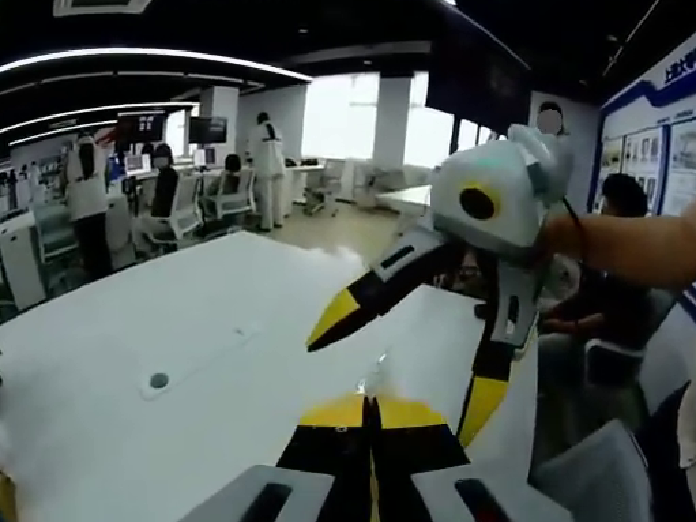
Query: Check which of pixel (239,74) and pixel (281,59) is farther from the camera.
Result: Pixel (239,74).
Query: What distance is pixel (228,158) from the camera at? Roughly is fine.
Result: ~270 cm.
Query: Estimate how far from the lens pixel (417,166) is. Roughly is fine.
Result: ~451 cm.
Query: Would you say pixel (180,210) is behind pixel (161,62), depth-wise, from the camera's view?
Result: No.
Query: Give the depth of pixel (407,235) relative to the camera. Roughly is fine.
Result: ~21 cm.
